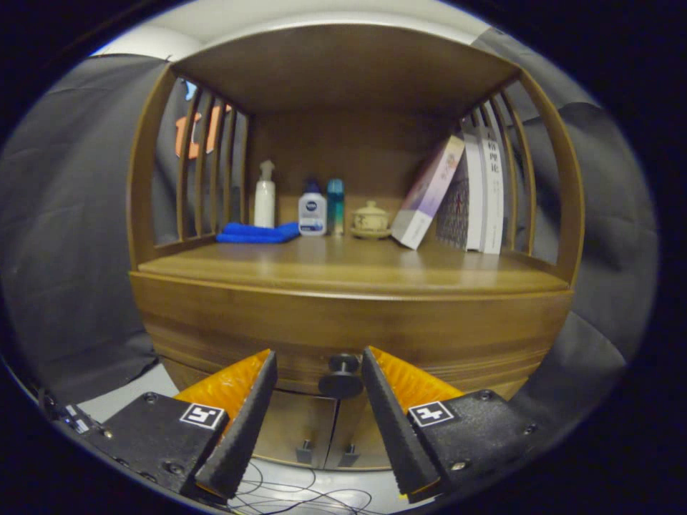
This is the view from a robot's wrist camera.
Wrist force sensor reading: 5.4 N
Work out how far the spot at pixel column 327, row 92 is from the camera's viewpoint.
I'd estimate 370 mm.
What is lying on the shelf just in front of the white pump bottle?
A blue cloth.
From where the camera stands, is the white pump bottle located at column 264, row 197 or the folded blue cloth located at column 258, row 232 closer?
Should be the folded blue cloth.
Find the depth of the teal bottle located at column 335, row 205.
Somewhere near 482 mm.
How far does the camera sit from the spot at pixel column 419, row 413?
That's 65 mm.
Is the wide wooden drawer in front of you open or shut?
It is shut.
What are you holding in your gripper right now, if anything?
My gripper is empty, with its jaws apart.
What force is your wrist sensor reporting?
5.4 N
